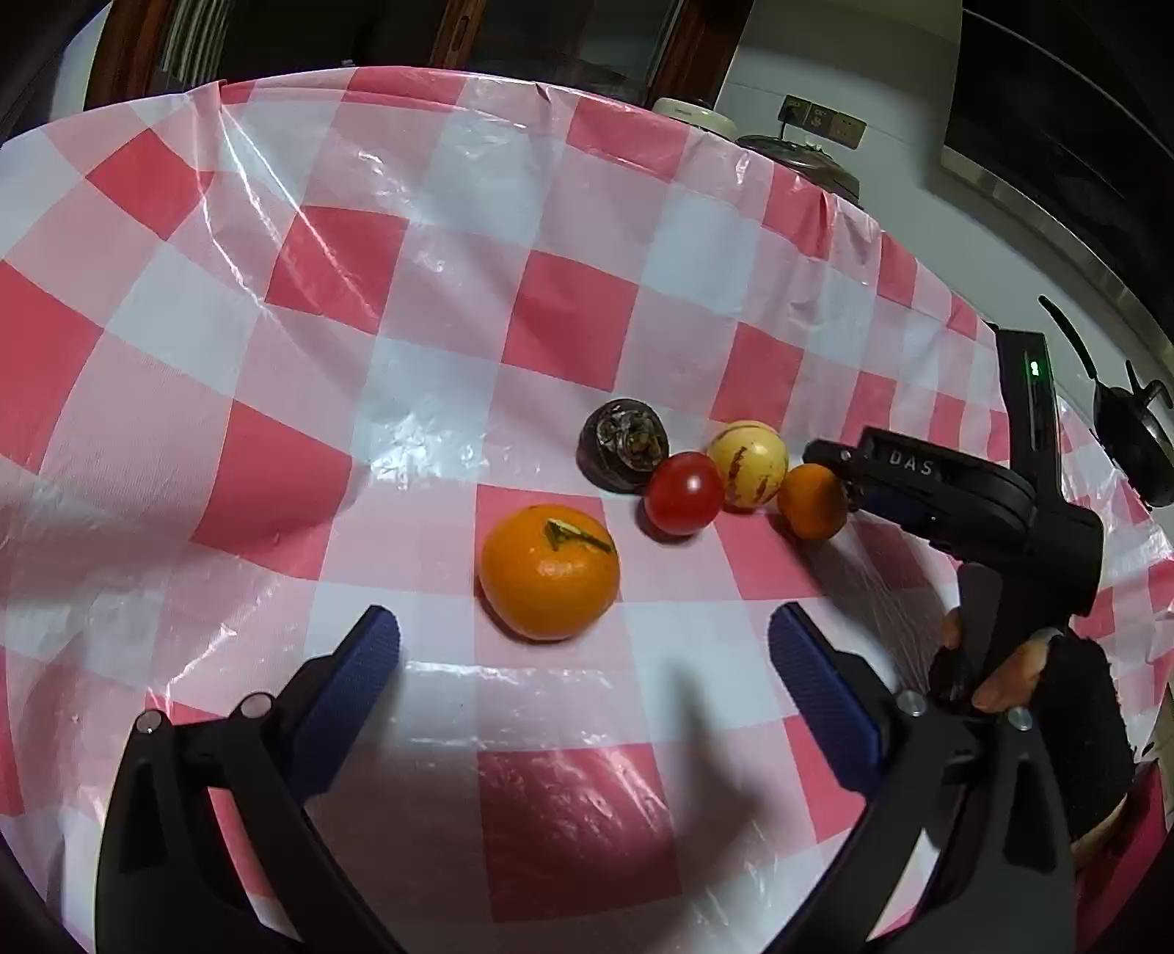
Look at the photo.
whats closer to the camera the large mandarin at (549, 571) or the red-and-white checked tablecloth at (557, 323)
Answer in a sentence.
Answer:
From the camera's viewpoint, the closer of the large mandarin at (549, 571) and the red-and-white checked tablecloth at (557, 323) is the large mandarin.
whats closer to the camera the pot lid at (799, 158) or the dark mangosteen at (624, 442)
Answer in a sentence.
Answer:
From the camera's viewpoint, the closer of the pot lid at (799, 158) and the dark mangosteen at (624, 442) is the dark mangosteen.
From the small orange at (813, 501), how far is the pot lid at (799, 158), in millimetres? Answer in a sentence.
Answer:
The small orange at (813, 501) and the pot lid at (799, 158) sit about 855mm from each other.
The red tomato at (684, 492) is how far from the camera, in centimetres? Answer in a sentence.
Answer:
The range from the camera to the red tomato at (684, 492) is 18.1cm.
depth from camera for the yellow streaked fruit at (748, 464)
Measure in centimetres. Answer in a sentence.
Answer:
The estimated depth of the yellow streaked fruit at (748, 464) from the camera is 20.4cm.
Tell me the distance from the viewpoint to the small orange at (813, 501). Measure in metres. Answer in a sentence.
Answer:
Seen from the camera, the small orange at (813, 501) lies at a depth of 0.203m.
